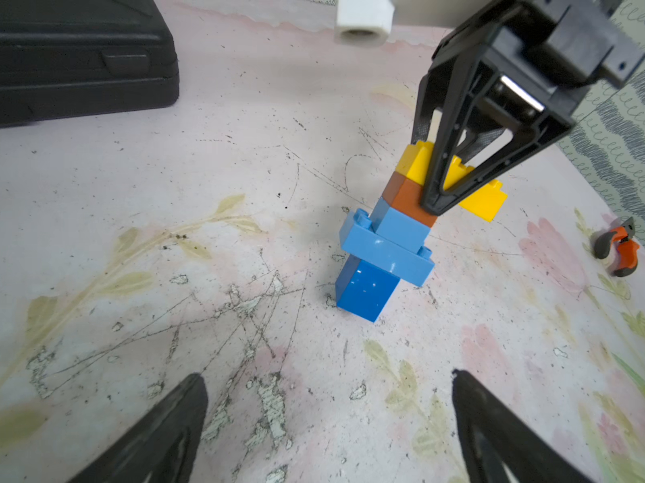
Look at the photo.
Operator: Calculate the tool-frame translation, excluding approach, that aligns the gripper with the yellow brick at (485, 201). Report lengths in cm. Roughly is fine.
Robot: right by 10; up by 3
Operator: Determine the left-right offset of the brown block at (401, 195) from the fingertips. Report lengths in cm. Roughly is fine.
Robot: right by 5
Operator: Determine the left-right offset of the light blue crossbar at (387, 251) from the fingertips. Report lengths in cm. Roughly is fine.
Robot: right by 4
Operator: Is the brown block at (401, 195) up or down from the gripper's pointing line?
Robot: up
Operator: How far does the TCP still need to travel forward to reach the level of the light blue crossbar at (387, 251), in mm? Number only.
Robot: 97
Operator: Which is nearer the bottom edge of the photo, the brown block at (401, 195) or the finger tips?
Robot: The finger tips
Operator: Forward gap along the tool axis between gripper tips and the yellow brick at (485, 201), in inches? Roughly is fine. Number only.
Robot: 4
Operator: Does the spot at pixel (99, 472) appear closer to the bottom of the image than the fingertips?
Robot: Yes
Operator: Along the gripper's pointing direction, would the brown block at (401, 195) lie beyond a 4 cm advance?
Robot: Yes
